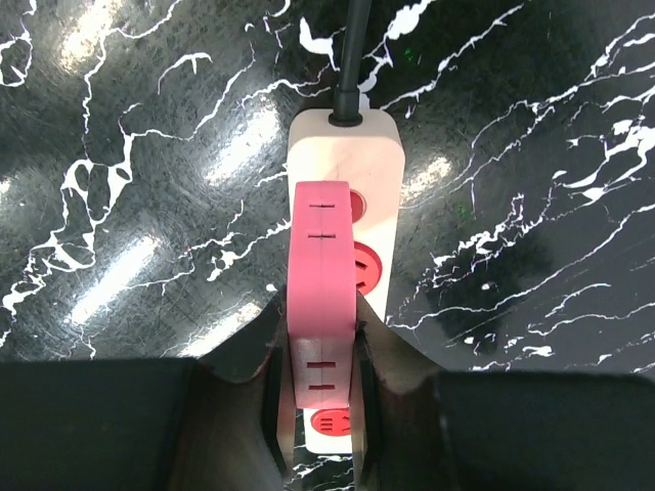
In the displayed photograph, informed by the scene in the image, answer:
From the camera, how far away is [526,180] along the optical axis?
0.19 meters

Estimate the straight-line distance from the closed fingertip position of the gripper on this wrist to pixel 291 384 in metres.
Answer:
0.04

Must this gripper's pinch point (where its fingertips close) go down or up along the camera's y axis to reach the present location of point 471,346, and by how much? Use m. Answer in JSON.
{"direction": "down", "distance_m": 0.046}

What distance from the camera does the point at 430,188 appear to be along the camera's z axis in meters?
0.19

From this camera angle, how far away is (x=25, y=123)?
6.73 inches

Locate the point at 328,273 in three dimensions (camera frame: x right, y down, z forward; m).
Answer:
(0.000, 0.006, 0.099)

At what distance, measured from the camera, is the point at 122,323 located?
25.0 centimetres

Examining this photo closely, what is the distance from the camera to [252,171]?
7.36 inches

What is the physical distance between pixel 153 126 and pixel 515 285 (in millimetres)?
211

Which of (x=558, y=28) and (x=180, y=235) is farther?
(x=180, y=235)

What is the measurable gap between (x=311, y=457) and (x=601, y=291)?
27.6 centimetres

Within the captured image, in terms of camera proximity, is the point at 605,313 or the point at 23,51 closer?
the point at 23,51

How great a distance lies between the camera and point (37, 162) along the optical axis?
182 millimetres

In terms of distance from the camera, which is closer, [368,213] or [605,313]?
[368,213]

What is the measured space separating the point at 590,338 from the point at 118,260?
30.0cm

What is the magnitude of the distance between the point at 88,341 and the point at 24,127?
0.15m

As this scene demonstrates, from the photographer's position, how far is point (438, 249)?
217 millimetres

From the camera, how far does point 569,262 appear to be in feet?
0.74

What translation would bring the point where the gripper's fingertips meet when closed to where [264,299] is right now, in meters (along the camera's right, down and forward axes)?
(-0.037, 0.011, 0.089)

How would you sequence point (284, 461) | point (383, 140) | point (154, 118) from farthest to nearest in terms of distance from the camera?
point (154, 118)
point (383, 140)
point (284, 461)

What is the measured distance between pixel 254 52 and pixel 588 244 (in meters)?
0.20

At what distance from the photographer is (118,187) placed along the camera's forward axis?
0.626 feet

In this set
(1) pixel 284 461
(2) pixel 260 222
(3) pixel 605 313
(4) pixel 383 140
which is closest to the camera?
(1) pixel 284 461

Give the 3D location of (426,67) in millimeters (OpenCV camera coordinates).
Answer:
(39, -73, 160)

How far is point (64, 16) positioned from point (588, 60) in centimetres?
20.4

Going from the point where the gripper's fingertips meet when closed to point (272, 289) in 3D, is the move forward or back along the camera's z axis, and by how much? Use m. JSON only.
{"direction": "forward", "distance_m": 0.085}

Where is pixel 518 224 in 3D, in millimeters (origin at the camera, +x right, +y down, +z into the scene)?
(99, -13, 208)
